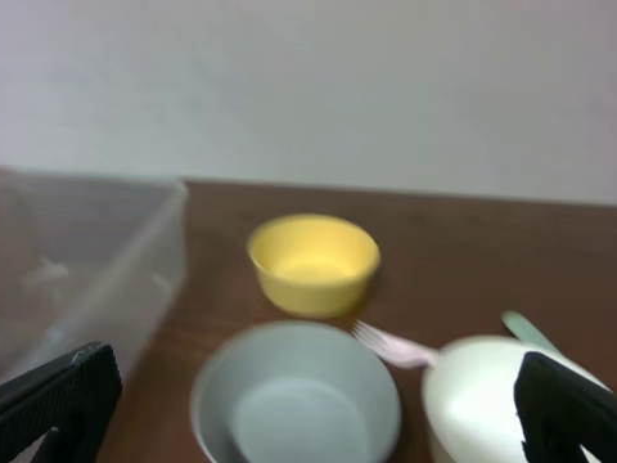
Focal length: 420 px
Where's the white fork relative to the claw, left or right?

right

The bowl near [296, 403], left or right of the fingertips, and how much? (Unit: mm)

left: 11

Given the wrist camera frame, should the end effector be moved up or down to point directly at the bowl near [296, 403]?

down

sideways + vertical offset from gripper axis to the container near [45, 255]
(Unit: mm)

left: 271 and down: 126

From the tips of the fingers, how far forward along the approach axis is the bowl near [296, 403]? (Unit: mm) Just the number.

143

